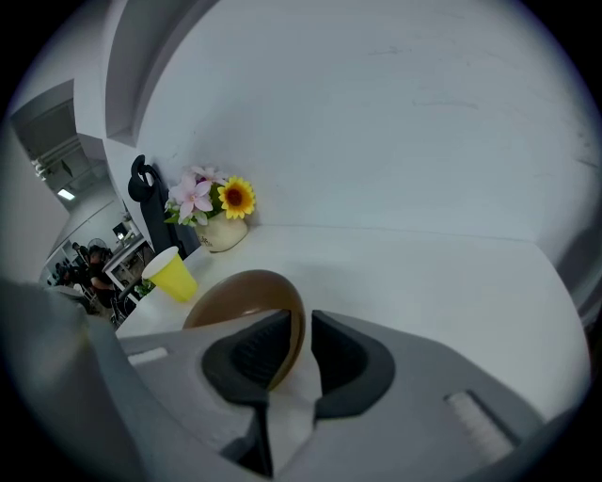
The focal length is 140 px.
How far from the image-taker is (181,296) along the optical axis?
0.603 feet

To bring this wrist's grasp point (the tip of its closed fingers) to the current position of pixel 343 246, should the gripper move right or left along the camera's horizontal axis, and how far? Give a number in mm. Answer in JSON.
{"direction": "right", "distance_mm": 73}

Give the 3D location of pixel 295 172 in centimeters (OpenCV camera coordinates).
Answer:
(-1.2, -11.7, 23.4)

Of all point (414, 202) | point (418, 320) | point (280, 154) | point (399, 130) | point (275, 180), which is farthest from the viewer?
point (275, 180)

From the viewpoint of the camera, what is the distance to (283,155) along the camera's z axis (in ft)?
0.73

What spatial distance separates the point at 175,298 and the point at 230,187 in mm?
230

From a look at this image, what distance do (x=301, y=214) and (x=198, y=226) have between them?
22.1 centimetres

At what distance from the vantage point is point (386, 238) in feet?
0.69

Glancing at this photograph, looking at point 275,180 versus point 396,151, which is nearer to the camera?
point 396,151

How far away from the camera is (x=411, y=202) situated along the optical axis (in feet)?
0.59

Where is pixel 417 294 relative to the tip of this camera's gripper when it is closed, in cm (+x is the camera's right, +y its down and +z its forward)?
(13.1, 0.6, 1.7)

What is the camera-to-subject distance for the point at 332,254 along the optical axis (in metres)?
0.21

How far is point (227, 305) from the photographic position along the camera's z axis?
133mm

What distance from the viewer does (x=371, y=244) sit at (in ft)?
0.68

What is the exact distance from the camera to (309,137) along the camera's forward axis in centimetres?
18.9

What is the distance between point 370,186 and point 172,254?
13.29 inches

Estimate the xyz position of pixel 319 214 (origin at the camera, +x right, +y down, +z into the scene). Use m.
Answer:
(0.032, -0.049, 0.266)

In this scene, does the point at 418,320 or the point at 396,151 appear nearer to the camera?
the point at 418,320

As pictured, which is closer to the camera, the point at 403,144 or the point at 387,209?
the point at 403,144

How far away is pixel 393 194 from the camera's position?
0.19 m

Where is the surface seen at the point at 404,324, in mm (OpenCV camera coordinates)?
(96, 80, 105)

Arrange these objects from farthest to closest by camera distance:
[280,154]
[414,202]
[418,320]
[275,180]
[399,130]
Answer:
[275,180] > [280,154] > [414,202] > [399,130] > [418,320]

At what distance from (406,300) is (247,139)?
13.71 inches

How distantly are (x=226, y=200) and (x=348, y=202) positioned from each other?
0.740 feet

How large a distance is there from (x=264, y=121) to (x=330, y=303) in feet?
0.95

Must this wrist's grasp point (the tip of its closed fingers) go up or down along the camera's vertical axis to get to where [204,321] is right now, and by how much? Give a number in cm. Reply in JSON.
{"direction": "down", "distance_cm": 3.4}

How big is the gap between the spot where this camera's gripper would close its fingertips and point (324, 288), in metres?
0.07
